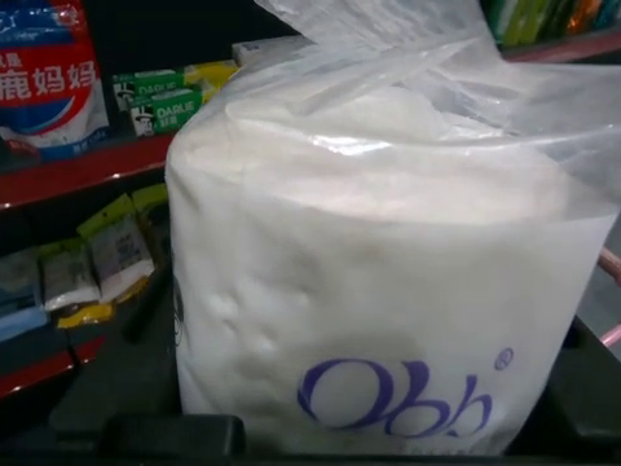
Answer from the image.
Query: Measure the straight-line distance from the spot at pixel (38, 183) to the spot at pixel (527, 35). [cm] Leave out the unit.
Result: 98.4
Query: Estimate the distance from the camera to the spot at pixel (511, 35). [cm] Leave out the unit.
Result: 89.8
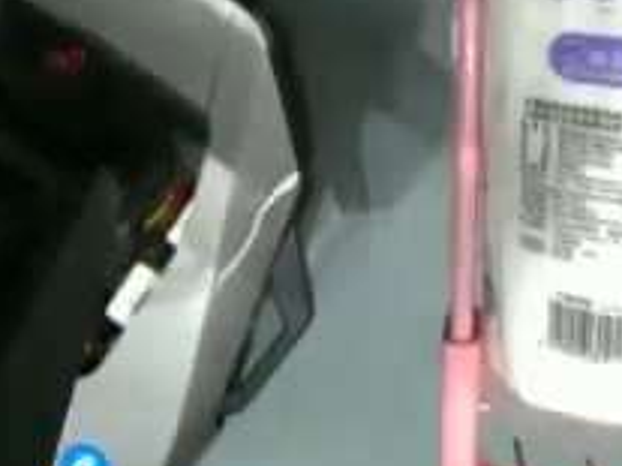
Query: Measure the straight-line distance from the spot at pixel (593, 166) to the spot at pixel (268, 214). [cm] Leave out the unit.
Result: 62.4
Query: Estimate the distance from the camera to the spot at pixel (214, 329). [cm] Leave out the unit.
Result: 93.5
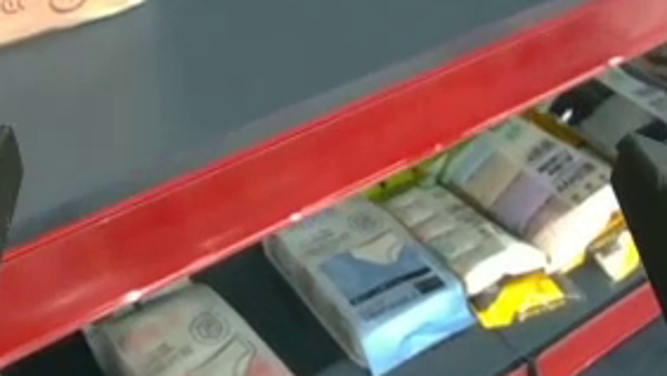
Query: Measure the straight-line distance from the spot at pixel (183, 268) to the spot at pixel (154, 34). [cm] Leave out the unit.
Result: 12.8
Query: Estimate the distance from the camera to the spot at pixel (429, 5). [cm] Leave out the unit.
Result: 41.0
